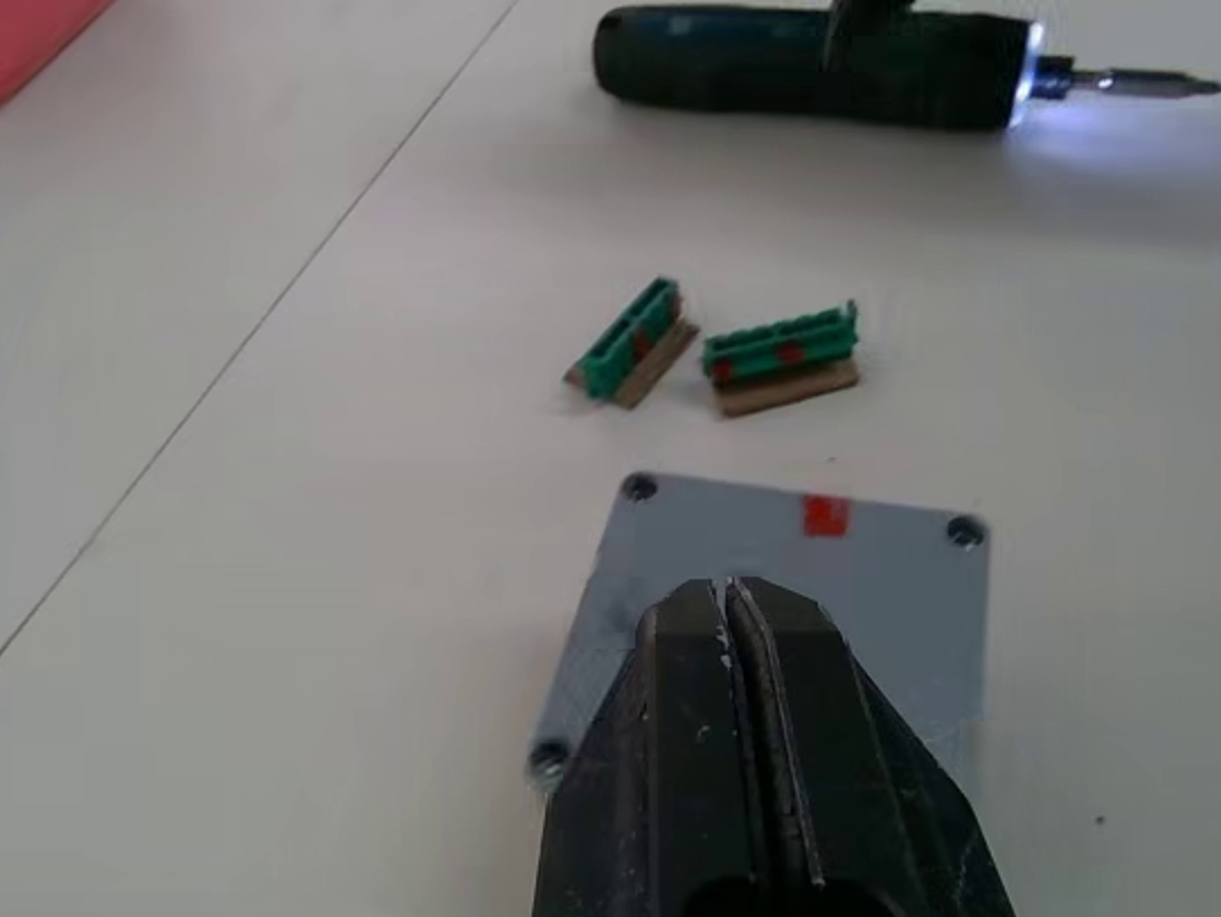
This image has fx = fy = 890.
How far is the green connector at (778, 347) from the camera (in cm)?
26.6
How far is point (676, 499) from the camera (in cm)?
18.7
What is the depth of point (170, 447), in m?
0.298
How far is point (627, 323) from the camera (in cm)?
28.2
